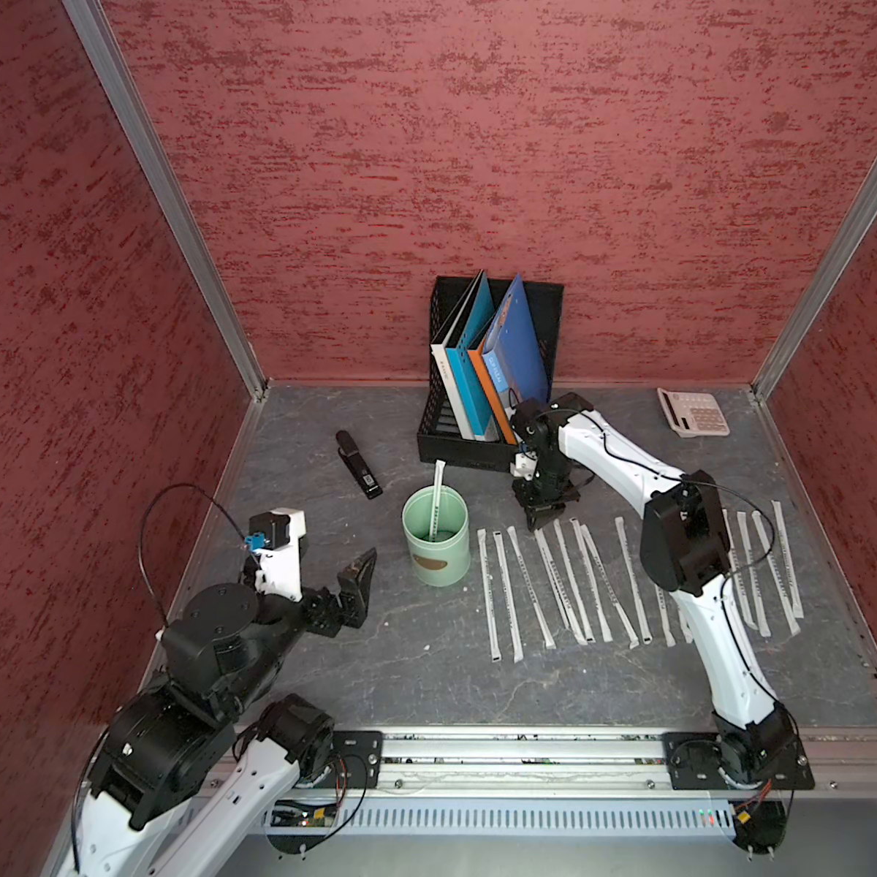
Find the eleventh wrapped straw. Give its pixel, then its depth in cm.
(742, 520), 100.7 cm
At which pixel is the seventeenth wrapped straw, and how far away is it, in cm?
(441, 465), 85.4 cm
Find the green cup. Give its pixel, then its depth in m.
(439, 562), 0.855 m
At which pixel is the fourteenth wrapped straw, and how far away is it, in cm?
(506, 589), 91.8 cm
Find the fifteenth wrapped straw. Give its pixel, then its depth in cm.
(483, 543), 97.5 cm
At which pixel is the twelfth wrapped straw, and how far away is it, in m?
(777, 516), 1.013 m
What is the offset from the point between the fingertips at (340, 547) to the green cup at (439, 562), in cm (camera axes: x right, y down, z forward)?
10.3, 6.8, 20.9
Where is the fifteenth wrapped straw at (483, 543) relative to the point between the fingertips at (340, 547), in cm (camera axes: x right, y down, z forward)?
17.3, 6.2, 32.9
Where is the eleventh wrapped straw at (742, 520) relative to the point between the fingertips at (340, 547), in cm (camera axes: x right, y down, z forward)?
66.5, 2.5, 36.1
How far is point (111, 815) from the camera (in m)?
0.415
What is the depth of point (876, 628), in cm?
91.7
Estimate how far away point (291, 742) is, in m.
0.643
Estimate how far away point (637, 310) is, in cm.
109.8
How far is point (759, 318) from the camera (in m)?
1.125
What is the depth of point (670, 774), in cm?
74.4
